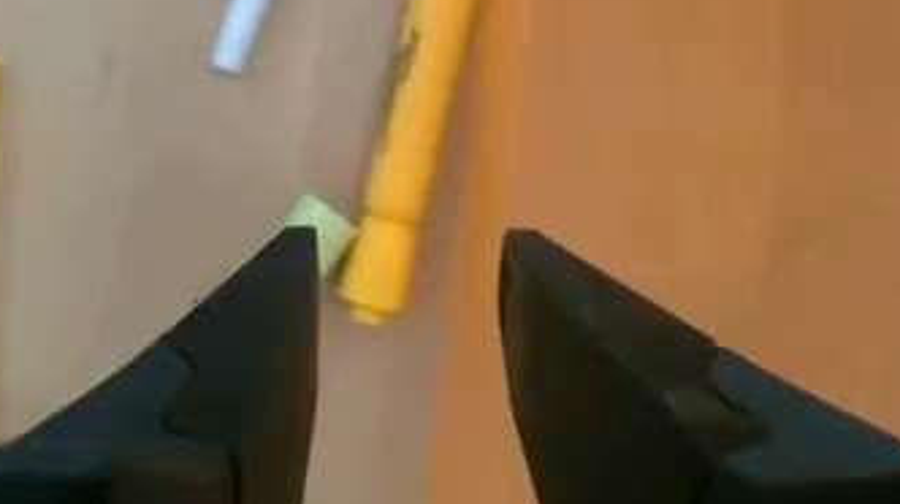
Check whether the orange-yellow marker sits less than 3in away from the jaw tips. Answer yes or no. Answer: no
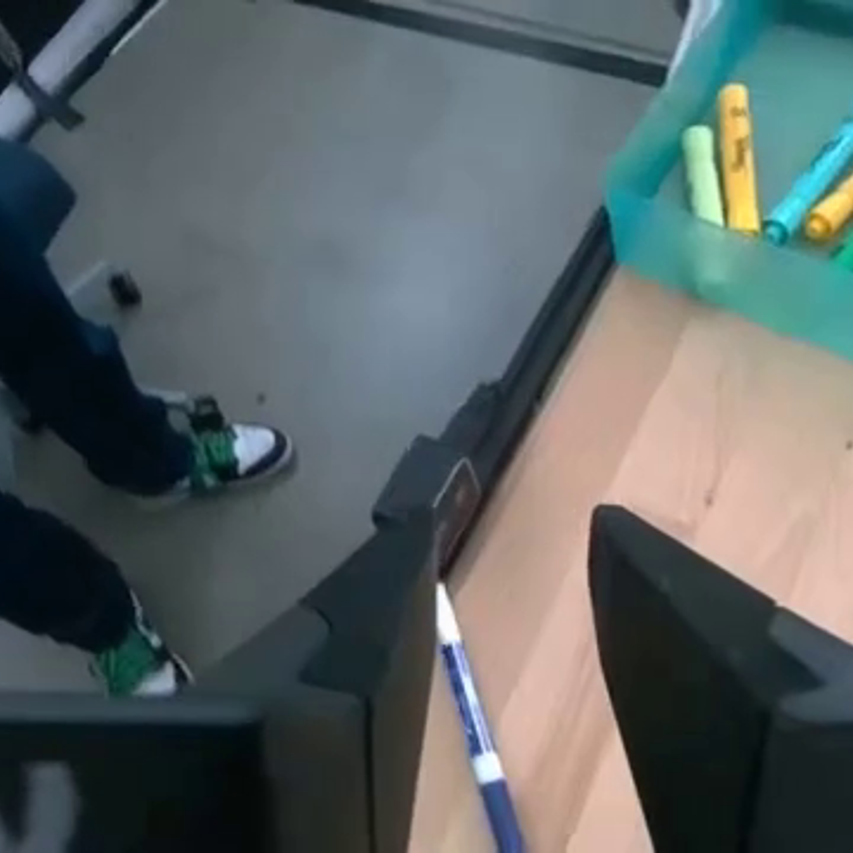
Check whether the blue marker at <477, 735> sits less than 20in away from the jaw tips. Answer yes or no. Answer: yes
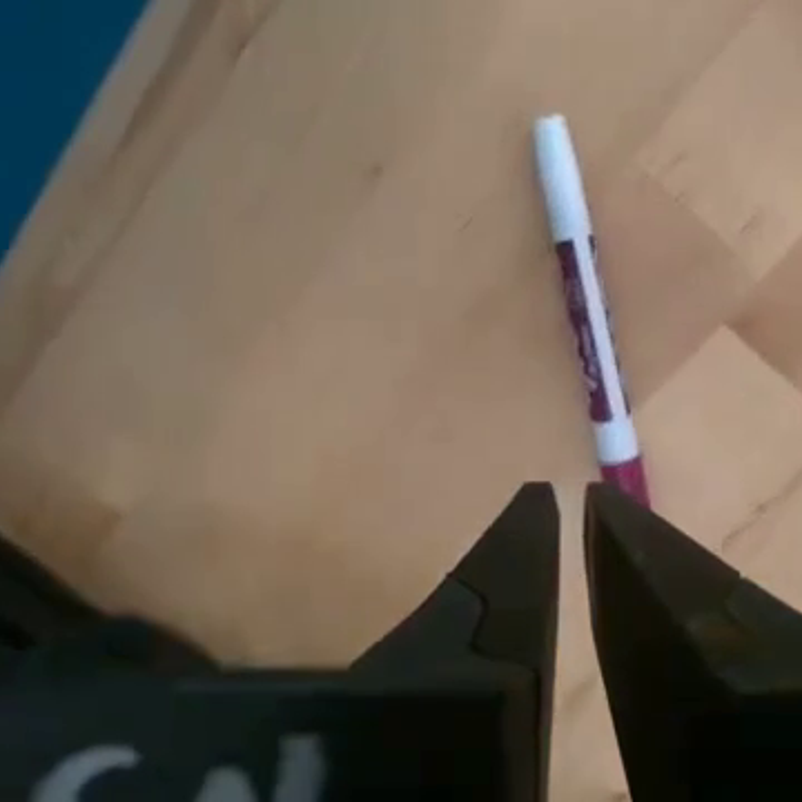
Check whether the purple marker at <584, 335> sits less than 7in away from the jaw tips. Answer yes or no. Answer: yes
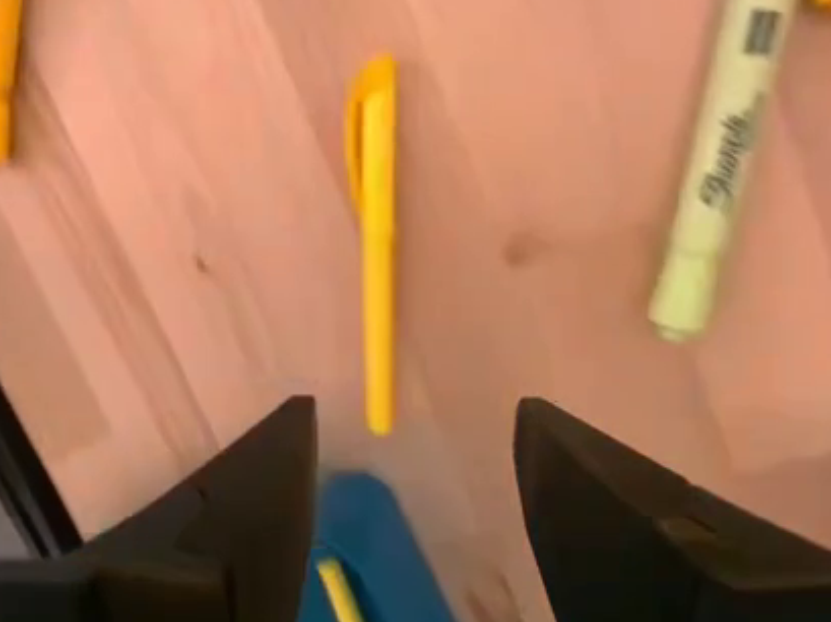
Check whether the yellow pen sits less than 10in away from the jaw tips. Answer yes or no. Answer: yes
